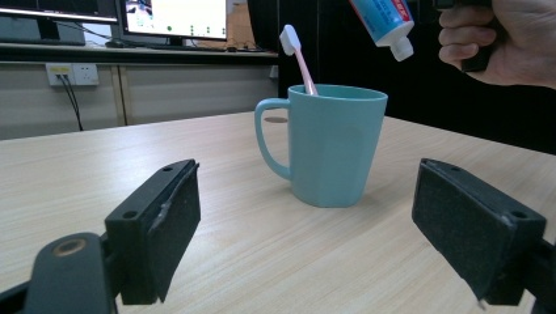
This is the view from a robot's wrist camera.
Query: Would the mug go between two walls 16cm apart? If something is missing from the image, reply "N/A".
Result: yes
